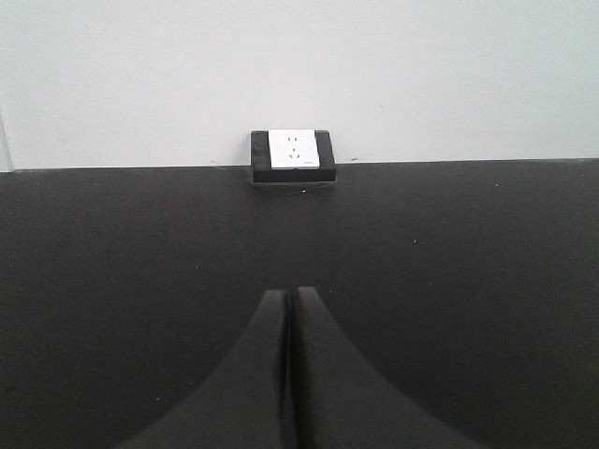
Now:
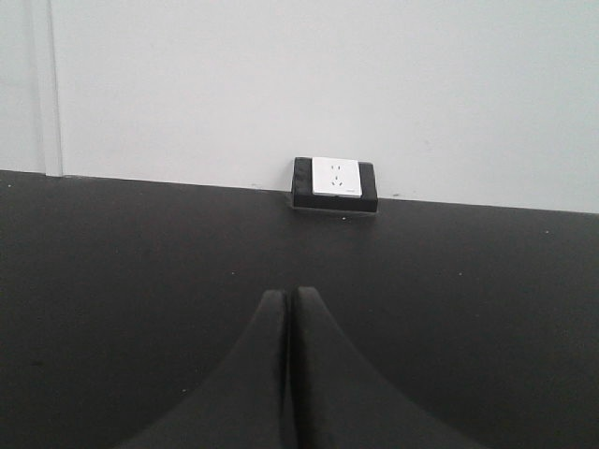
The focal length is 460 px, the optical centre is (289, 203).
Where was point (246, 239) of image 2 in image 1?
[209, 226]
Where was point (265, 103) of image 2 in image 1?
[214, 79]
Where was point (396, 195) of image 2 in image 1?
[354, 160]
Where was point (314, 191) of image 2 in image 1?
[273, 166]
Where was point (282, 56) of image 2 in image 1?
[227, 29]
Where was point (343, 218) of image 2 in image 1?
[304, 191]
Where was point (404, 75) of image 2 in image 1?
[353, 39]
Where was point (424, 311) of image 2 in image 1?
[383, 285]
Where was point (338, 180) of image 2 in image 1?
[295, 152]
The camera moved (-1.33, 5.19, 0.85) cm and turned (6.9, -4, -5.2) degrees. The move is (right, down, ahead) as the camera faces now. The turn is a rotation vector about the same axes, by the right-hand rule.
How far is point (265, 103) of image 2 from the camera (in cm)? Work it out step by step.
In image 1: (214, 79)
Lens distortion: small
Without the rotation = (214, 79) rotated by (-6.9, 4, 5.2) degrees = (257, 133)
Shift in y = 133 - 103 = 30 px
Pixels from centre = 133 - 203 = -70 px
Depth = (focal length * move down - pixels from centre * move ahead) / shift = (460 * 5.19 - (-70) * 0.85) / 30 = (2387.4 - (-59.5)) / 30 = 2446.9 / 30 = 81.6 cm
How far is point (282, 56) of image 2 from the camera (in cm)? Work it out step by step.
In image 1: (227, 29)
Lens distortion: small
Without the rotation = (227, 29) rotated by (-6.9, 4, 5.2) degrees = (274, 87)
Shift in y = 87 - 56 = 31 px
Pixels from centre = 87 - 203 = -116 px
Depth = (focal length * move down - pixels from centre * move ahead) / shift = (460 * 5.19 - (-116) * 0.85) / 31 = (2387.4 - (-98.6)) / 31 = 2486 / 31 = 80.2 cm
